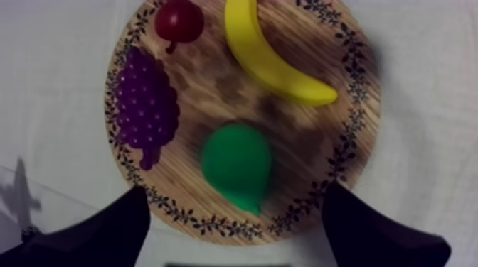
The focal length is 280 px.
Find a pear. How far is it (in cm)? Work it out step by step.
Pixel: (235, 165)
Opposite edges: (225, 198), (249, 125)
Apparent size = sqrt((249 - 225)^2 + (198 - 125)^2) = 77 px
Real size ≈ 6.4 cm
Distance from the camera = focal length * real size / apparent size = 280 * 6.4 / 77 = 23.3 cm
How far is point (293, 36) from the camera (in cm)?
24.8
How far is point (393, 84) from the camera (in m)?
0.231
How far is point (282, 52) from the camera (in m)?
0.254
